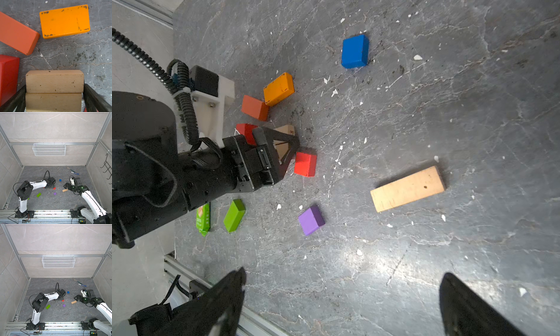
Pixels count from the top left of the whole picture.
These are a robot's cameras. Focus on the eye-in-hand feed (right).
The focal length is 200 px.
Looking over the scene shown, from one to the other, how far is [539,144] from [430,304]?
0.174 meters

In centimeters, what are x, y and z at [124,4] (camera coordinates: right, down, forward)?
(-60.7, -44.0, 59.2)

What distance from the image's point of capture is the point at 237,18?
0.416 meters

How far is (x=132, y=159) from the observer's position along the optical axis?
14.6cm

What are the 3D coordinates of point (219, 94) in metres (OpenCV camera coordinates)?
(-0.141, -0.084, 0.247)

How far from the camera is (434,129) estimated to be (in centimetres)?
20.5

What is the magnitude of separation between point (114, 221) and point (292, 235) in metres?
0.203

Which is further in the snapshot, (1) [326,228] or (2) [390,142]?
(1) [326,228]

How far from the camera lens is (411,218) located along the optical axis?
0.720ft

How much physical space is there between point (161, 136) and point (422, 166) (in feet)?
0.756

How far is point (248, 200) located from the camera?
39.9cm

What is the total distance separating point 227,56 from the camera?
0.442 m

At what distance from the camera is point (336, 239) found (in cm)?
27.7

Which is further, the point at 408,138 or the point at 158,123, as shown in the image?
the point at 408,138

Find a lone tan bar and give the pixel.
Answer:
(408, 189)

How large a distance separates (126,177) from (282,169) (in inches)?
5.52

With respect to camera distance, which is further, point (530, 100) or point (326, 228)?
point (326, 228)

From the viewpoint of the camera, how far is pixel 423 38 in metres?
0.211
